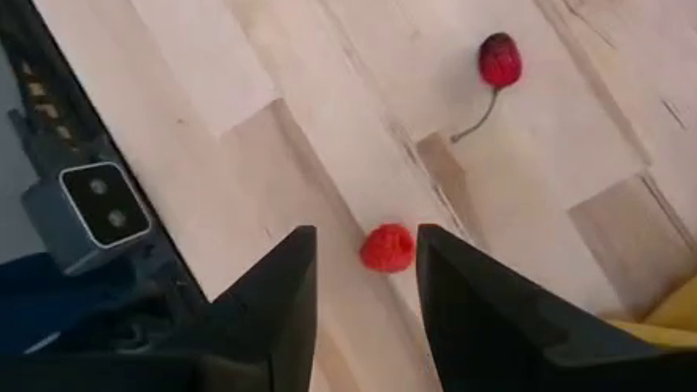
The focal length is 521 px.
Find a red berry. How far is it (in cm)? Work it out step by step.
Position in the image: (387, 247)
Edges: (387, 224), (387, 273)
Apparent size = 273 − 224 = 49 px
Physical size ≈ 2.3 cm
Distance = focal length × physical size ÷ apparent size = 521 × 2.3 ÷ 49 = 24.5 cm
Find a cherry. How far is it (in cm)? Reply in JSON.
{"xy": [499, 61], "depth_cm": 22.6}
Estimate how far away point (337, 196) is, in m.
0.264
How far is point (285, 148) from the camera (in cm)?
26.8
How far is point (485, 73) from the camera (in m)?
0.231
